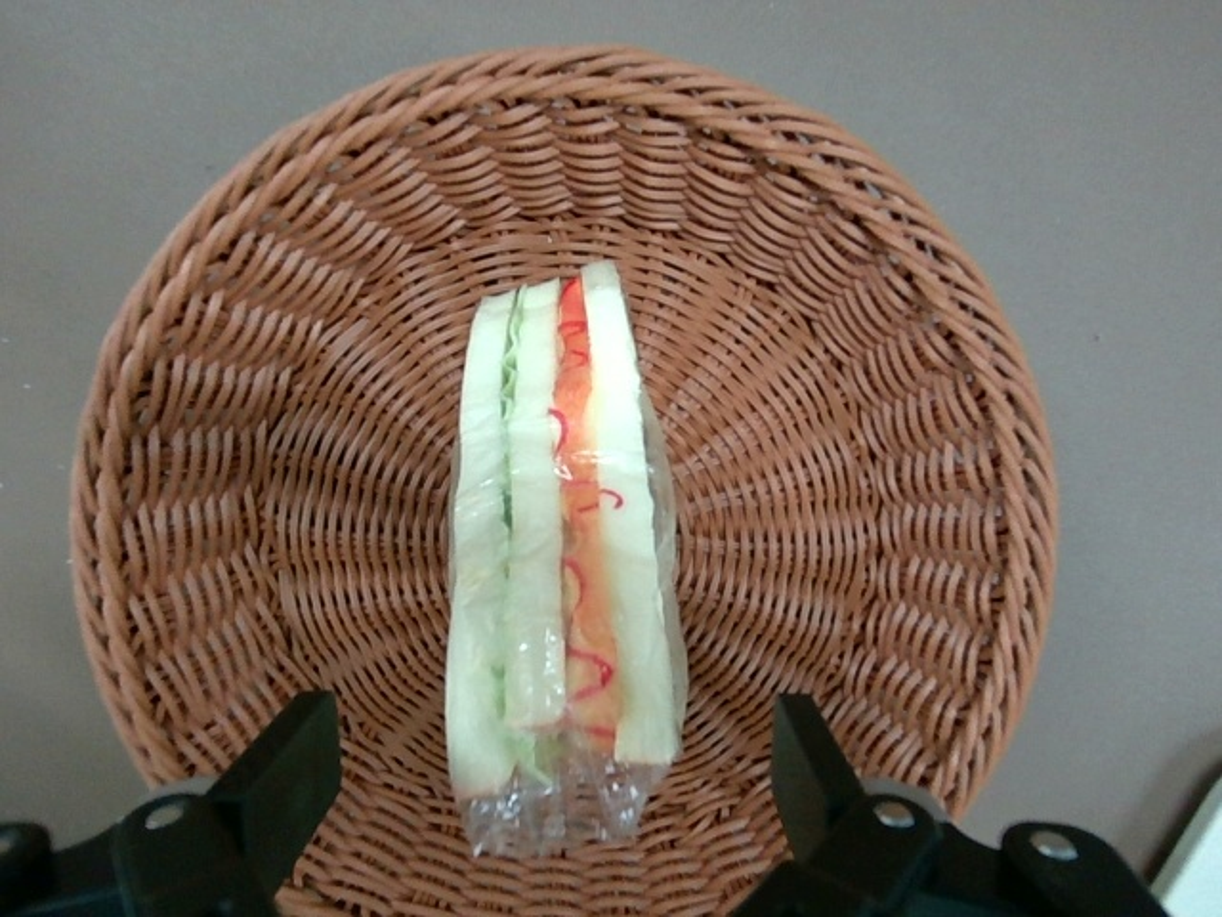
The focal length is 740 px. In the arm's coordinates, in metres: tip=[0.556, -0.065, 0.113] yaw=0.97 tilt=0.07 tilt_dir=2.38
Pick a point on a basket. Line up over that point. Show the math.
Basket: at (862, 383)
Where the gripper would land: (561, 705)
Gap right in the picture ~ 0.097 m
Gap up in the picture ~ 0.071 m
Picture right, in the arm's axes = (cos(yaw), sin(yaw)) = (cos(0.97), sin(0.97)) = (0.565, 0.825)
Picture up, in the arm's axes = (-sin(yaw), cos(yaw)) = (-0.825, 0.565)
Move = gap right * picture right + gap up * picture up = 0.097 * (0.565, 0.825) + 0.071 * (-0.825, 0.565) = (-0.004, 0.120) m
New position = tip + move = (0.556, -0.065) + (-0.004, 0.120) = (0.552, 0.055) m
Length of the move = sqrt((-0.004)**2 + 0.120**2) = 0.120 m
Lined up before the move (within 0.02 m)? 0.120 >= 0.02, so no
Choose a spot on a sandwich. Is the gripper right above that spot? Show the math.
Sandwich: at (562, 554)
Where the gripper would land: (561, 705)
Gap right in the picture ~ 0.001 m
Gap up in the picture ~ 0.034 m
Picture right, in the arm's axes = (cos(yaw), sin(yaw)) = (cos(0.97), sin(0.97)) = (0.565, 0.825)
Picture up, in the arm's axes = (-sin(yaw), cos(yaw)) = (-0.825, 0.565)
Move = gap right * picture right + gap up * picture up = 0.001 * (0.565, 0.825) + 0.034 * (-0.825, 0.565) = (-0.027, 0.020) m
New position = tip + move = (0.556, -0.065) + (-0.027, 0.020) = (0.529, -0.045) m
Length of the move = sqrt((-0.027)**2 + 0.020**2) = 0.034 m
Lined up (within 0.02 m)? 0.034 >= 0.02, so no
